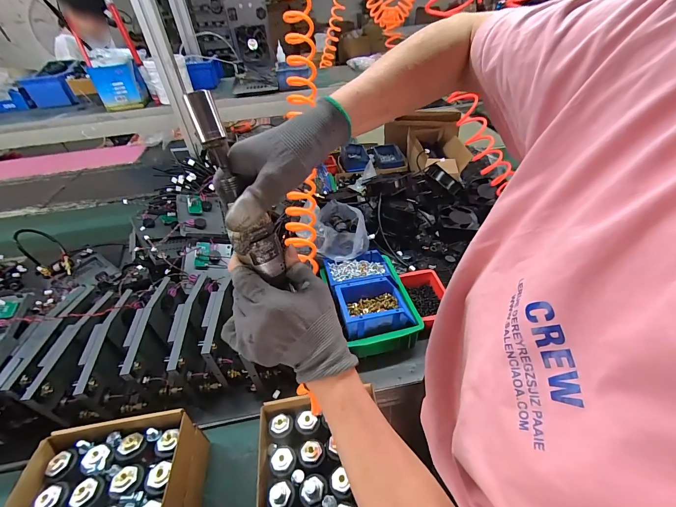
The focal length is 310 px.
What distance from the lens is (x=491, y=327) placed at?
254 millimetres

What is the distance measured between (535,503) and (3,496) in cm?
78.9

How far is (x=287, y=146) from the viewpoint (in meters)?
0.267

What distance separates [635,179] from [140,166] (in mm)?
1833

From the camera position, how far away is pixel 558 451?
0.180 metres

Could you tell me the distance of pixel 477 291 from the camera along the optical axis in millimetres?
291

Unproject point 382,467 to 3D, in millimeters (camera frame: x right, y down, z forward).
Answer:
(36, 175, 252)

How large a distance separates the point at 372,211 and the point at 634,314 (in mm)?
793

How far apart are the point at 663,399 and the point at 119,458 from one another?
59.7 centimetres

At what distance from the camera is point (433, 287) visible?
77.5cm

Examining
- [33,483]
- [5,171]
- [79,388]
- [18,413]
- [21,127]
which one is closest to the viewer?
[33,483]

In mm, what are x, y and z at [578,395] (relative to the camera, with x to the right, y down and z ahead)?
(143, 84, 183)

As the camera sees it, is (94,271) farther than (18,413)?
Yes

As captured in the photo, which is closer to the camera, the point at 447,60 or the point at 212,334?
the point at 447,60

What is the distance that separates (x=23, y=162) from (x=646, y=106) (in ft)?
8.177

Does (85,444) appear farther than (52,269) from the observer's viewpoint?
No

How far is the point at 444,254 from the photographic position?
0.827 metres

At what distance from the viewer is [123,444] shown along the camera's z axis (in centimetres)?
45.0

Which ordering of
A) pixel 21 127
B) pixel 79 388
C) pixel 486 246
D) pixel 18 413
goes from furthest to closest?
pixel 21 127
pixel 18 413
pixel 79 388
pixel 486 246

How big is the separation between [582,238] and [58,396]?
79.0 cm

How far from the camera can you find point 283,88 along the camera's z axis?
2.803 ft

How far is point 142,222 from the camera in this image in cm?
85.4

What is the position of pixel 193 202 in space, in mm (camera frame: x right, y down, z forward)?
(-387, -136, 827)
